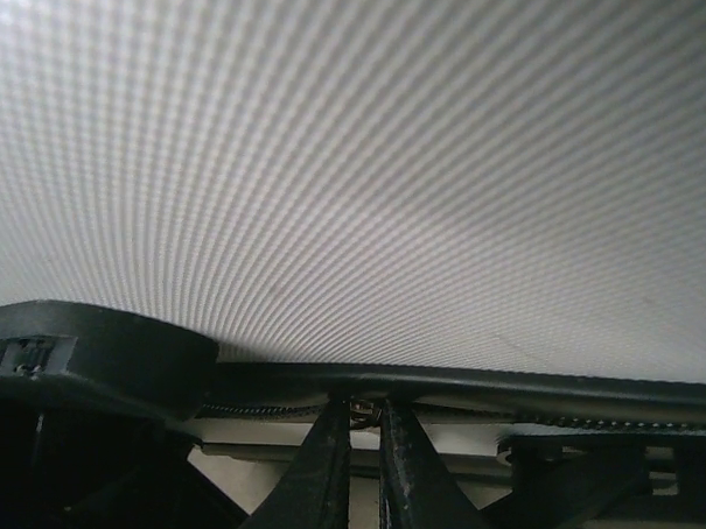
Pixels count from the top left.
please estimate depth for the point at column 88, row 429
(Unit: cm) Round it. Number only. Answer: 14
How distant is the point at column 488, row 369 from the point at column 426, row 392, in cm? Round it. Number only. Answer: 1
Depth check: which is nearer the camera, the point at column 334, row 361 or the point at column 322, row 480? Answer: point at column 322, row 480
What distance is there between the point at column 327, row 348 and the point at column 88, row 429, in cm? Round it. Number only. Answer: 10
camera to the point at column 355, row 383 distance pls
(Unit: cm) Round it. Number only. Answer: 8
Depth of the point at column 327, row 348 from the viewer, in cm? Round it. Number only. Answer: 8
